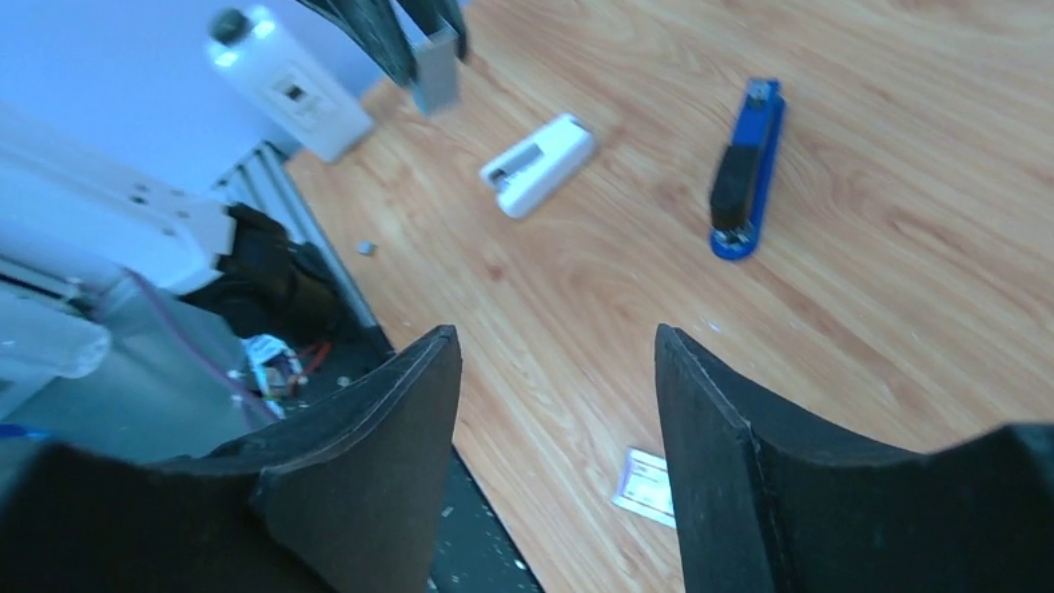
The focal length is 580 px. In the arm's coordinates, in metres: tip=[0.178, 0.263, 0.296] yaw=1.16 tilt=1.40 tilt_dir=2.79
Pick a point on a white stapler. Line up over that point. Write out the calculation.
White stapler: pixel (532, 168)
Spot straight below the gripper: (705, 491)
Offset right in the image ≈ -0.114 m
Offset up in the image ≈ 0.274 m
Image right, in the arm's axes = (cos(yaw), sin(yaw)) = (cos(1.16), sin(1.16)) = (0.399, 0.917)
Image up, in the arm's axes = (-sin(yaw), cos(yaw)) = (-0.917, 0.399)
Move = offset right × image right + offset up × image up = -0.114 × (0.399, 0.917) + 0.274 × (-0.917, 0.399) = (-0.297, 0.005) m
New position = tip + move = (0.178, 0.263) + (-0.297, 0.005) = (-0.119, 0.268) m
Length of the move = √((-0.297)² + 0.005²) = 0.297 m
Lined up already (within 0.02 m)? 0.297 ≥ 0.02, so no
